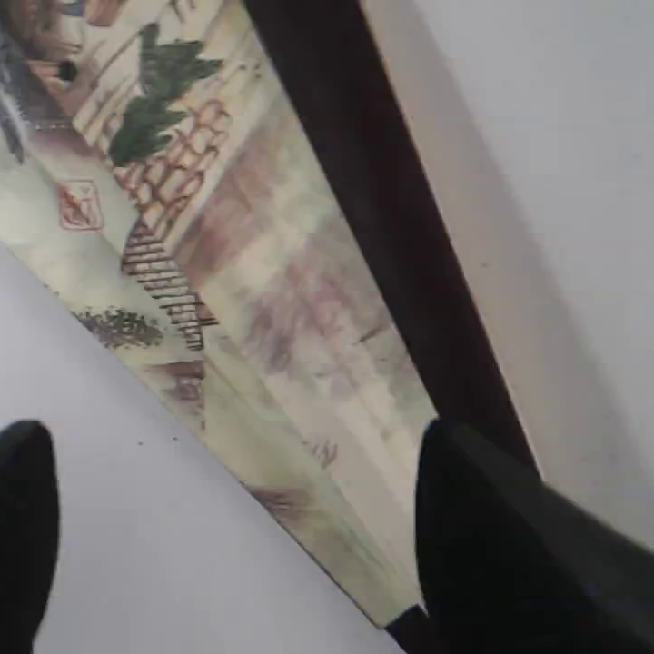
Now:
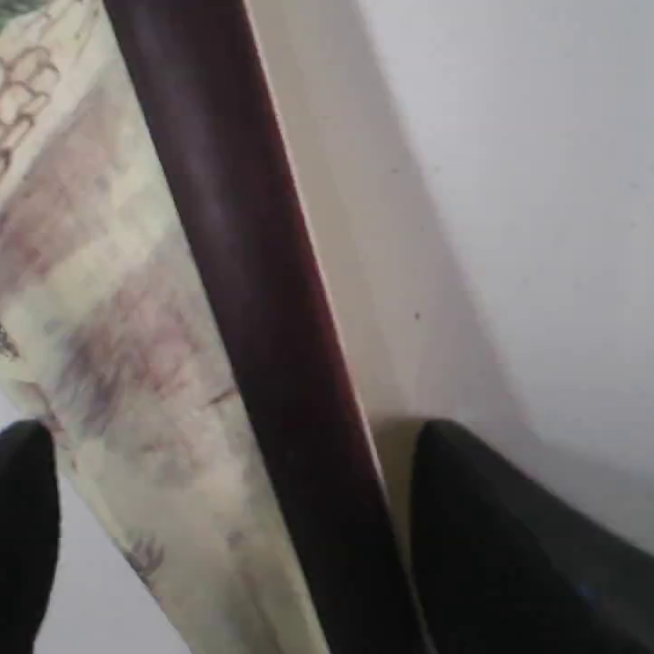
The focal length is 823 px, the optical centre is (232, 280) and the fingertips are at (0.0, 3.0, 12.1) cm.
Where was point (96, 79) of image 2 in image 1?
[259, 121]
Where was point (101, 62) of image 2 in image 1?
[261, 109]
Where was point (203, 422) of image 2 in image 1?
[356, 354]
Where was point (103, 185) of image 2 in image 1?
[268, 195]
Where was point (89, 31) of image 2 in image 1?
[252, 88]
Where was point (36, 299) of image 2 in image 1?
[228, 276]
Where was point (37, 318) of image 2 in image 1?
[229, 290]
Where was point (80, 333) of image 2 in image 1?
[262, 299]
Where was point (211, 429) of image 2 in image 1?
[362, 358]
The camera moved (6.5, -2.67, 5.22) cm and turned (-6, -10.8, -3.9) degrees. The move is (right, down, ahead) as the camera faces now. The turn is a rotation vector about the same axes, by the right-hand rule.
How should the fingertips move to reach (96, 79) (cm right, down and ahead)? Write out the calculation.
In image 1: (259, 121)
Lens distortion: small
With the camera's turn undone = (259, 121) rotated by (6, 10.8, 3.9) degrees = (435, 32)
Disparity in x = 435 - 96 = 339 px
Pixels from centre = 435 - 232 = 203 px
Depth = (focal length * move right - pixels from centre * move ahead) / disparity = (823 * 6.5 - 203 * 5.22) / 339 = (5349.5 - 1059.66) / 339 = 4289.84 / 339 = 12.7 cm
Right of the camera = (x - centre x) * depth / focal length = (96 - 232) * 12.7 / 823 = -2.1 cm
Down from the camera = (y - centre y) * depth / focal length = (79 - 280) * 12.7 / 823 = -3.1 cm
Offset = (right, down, depth) - fingertips = (-2.1, -3.1, 12.7) - (0.0, 3.0, 12.1) = (-2.1, -6.1, 0.6) cm
Would closing now pinch that exact spot? no
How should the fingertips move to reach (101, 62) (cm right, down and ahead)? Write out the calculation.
In image 1: (261, 109)
Lens distortion: small
With the camera's turn undone = (261, 109) rotated by (6, 10.8, 3.9) degrees = (438, 19)
Disparity in x = 438 - 101 = 337 px
Pixels from centre = 438 - 232 = 206 px
Depth = (focal length * move right - pixels from centre * move ahead) / disparity = (823 * 6.5 - 206 * 5.22) / 337 = (5349.5 - 1075.32) / 337 = 4274.18 / 337 = 12.7 cm
Right of the camera = (x - centre x) * depth / focal length = (101 - 232) * 12.7 / 823 = -2.0 cm
Down from the camera = (y - centre y) * depth / focal length = (62 - 280) * 12.7 / 823 = -3.4 cm
Offset = (right, down, depth) - fingertips = (-2.0, -3.4, 12.7) - (0.0, 3.0, 12.1) = (-2.0, -6.4, 0.6) cm
Would closing now pinch that exact spot? no
